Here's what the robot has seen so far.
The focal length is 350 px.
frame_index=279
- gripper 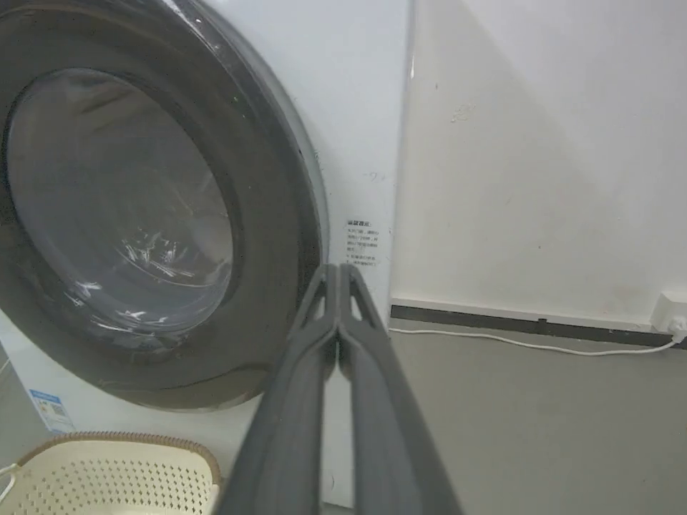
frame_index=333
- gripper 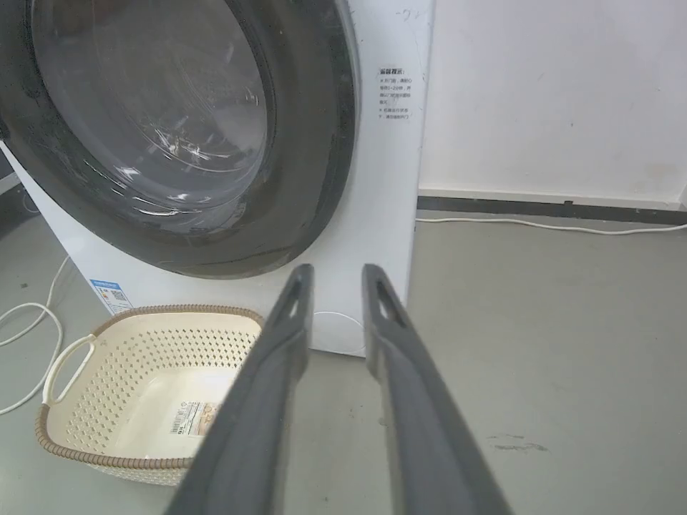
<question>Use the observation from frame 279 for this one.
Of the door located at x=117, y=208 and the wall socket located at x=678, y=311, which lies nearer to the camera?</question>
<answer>the door</answer>
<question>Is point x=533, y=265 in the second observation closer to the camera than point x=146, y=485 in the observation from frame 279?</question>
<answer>no</answer>
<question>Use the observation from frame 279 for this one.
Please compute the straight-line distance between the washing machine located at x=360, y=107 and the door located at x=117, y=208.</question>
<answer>32.4 cm</answer>
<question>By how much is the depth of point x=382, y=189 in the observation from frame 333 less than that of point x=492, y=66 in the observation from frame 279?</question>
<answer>30.6 cm</answer>
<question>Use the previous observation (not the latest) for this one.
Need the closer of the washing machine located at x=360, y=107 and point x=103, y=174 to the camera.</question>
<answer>the washing machine located at x=360, y=107</answer>
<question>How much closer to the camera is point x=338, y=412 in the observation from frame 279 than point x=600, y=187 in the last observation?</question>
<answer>44.5 cm</answer>
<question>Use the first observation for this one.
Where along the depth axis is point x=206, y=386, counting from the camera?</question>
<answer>39.4 cm</answer>
